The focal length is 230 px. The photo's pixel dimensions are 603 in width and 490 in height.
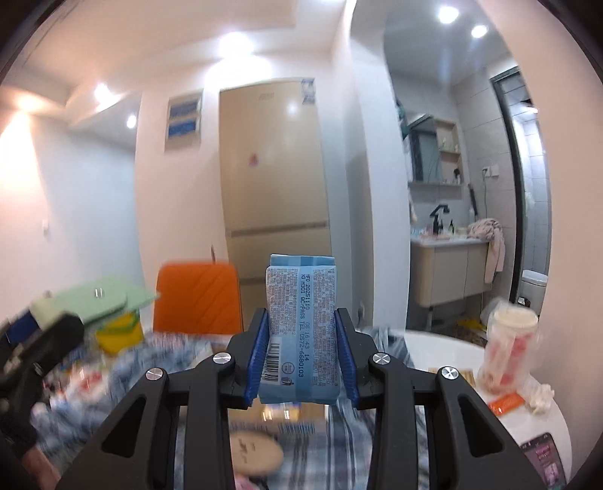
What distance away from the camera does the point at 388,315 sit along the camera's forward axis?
1308 mm

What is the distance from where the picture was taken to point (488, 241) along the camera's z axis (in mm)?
1250

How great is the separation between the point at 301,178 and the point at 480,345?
5.920ft

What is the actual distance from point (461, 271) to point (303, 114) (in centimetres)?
137.8

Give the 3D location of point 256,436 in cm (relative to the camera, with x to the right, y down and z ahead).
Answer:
(-5.9, 23.8, 22.9)

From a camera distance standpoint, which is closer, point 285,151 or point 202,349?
point 202,349

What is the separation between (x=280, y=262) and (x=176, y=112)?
1975 mm

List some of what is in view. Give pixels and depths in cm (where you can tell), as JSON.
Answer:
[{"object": "plastic cup", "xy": [508, 346]}, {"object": "green pouch", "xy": [98, 297]}, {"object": "light blue tissue pack", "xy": [302, 335], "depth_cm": 10.7}, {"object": "phone", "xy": [542, 464]}]

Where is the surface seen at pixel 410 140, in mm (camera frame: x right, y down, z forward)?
(869, -903, 1538)

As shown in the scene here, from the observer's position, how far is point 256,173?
3.478 ft

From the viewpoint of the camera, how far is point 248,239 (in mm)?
1107

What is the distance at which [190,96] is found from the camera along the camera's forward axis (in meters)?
1.387

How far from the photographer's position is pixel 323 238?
1129 millimetres

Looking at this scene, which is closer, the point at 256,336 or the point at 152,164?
the point at 256,336

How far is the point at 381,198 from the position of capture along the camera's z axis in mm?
1193

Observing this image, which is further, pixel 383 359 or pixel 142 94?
pixel 142 94

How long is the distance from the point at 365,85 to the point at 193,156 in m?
1.282

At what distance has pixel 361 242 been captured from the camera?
4.705 ft
